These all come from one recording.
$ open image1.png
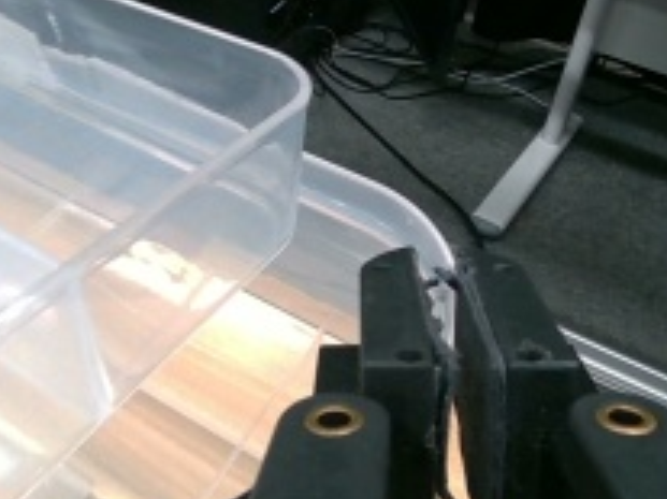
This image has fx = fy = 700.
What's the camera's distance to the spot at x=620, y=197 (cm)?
145 centimetres.
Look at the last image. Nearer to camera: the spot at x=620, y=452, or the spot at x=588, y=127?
Pretty sure it's the spot at x=620, y=452.
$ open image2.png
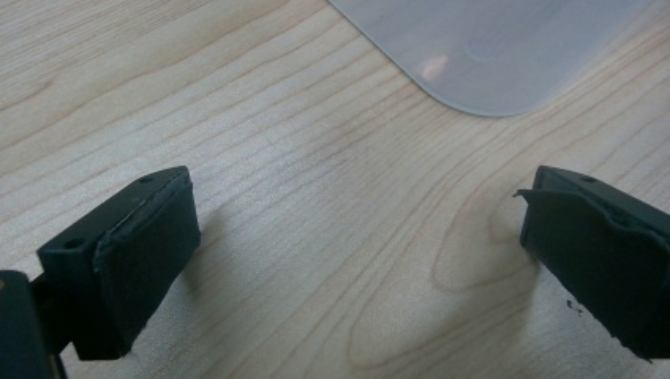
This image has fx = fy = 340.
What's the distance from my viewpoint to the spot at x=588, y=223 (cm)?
The depth is 7 centimetres.
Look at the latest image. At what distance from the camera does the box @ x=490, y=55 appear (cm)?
12 centimetres from the camera.
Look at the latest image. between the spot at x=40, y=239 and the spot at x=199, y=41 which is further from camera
The spot at x=199, y=41 is more distant.
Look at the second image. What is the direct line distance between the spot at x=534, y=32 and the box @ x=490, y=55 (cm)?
Approximately 2 centimetres.
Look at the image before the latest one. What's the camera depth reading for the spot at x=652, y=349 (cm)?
Roughly 116 centimetres from the viewpoint.
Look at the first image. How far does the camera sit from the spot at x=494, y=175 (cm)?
About 147 centimetres.
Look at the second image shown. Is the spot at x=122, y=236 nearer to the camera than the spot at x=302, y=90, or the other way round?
The nearer one is the spot at x=122, y=236.
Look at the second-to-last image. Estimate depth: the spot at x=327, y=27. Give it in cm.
Approximately 173 centimetres.
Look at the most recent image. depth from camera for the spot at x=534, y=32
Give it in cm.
Roughly 13 centimetres from the viewpoint.
